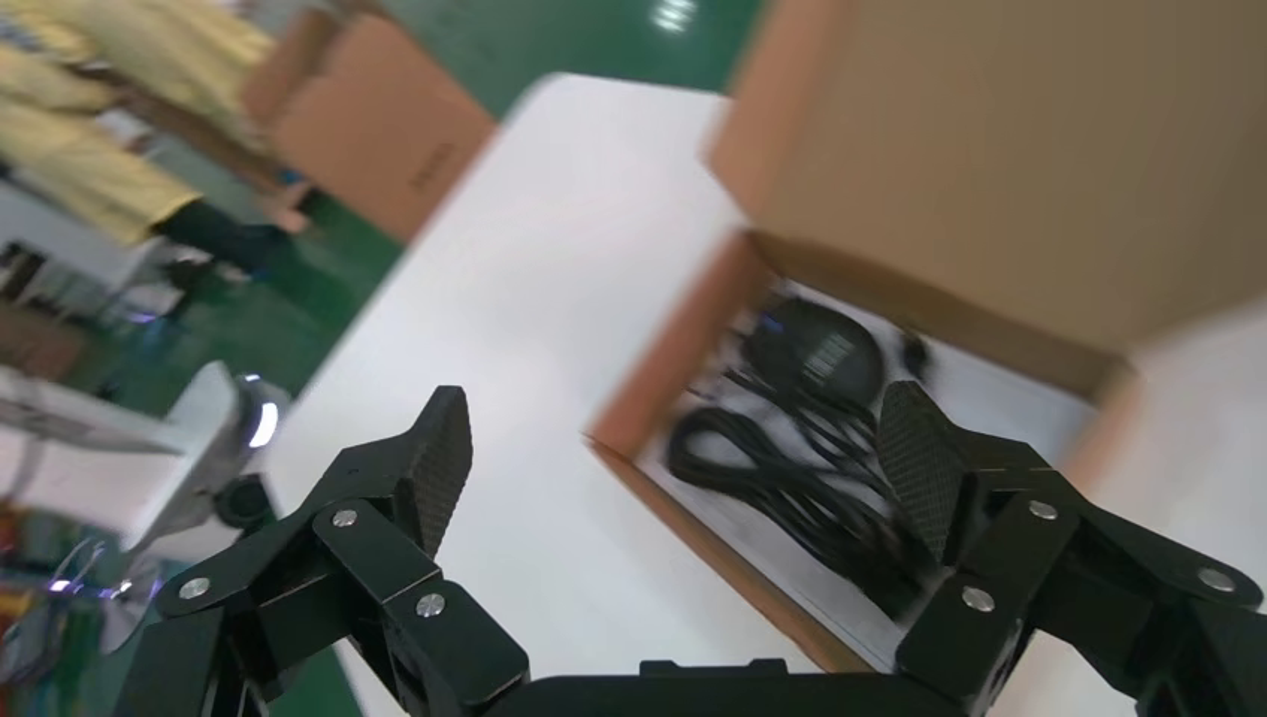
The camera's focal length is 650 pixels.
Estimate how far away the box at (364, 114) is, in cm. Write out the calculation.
Physical size ≈ 28.3 cm
Endpoints: (312, 183), (416, 47)
Apparent size = √((416 − 312)² + (183 − 47)²) = 171 px
Depth = focal length × physical size / apparent size = 650 × 28.3 / 171 = 107.6 cm
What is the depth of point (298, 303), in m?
2.703
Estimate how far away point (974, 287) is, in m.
0.291
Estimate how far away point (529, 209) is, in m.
0.658
